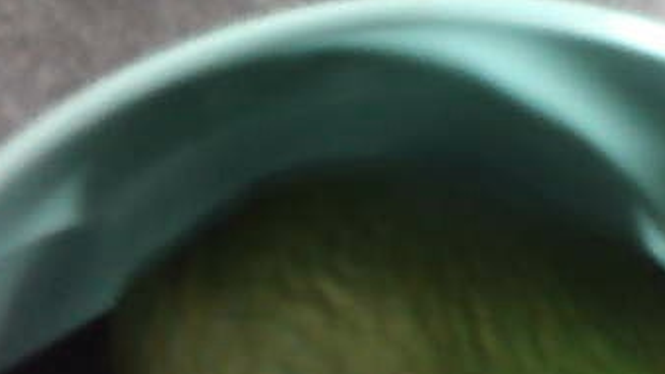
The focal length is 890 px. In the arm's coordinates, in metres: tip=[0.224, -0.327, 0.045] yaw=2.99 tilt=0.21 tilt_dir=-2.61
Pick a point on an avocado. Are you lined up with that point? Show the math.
Avocado: at (418, 373)
Going straight down, the gripper lands at: (470, 304)
Offset right in the picture ≈ -0.010 m
Offset up in the picture ≈ 0.007 m (measured parallel to the ground, though from here the point appears below the landing spot)
Picture right, in the arm's axes = (cos(yaw), sin(yaw)) = (cos(2.99), sin(2.99)) = (-0.989, 0.151)
Picture up, in the arm's axes = (-sin(yaw), cos(yaw)) = (-0.151, -0.989)
Move = offset right × picture right + offset up × picture up = -0.010 × (-0.989, 0.151) + 0.007 × (-0.151, -0.989) = (0.009, -0.008) m
New position = tip + move = (0.224, -0.327) + (0.009, -0.008) = (0.233, -0.335) m
Distance to move = √(0.009² + (-0.008)²) = 0.012 m
Lined up (within 0.02 m)? 0.012 < 0.02, so yes
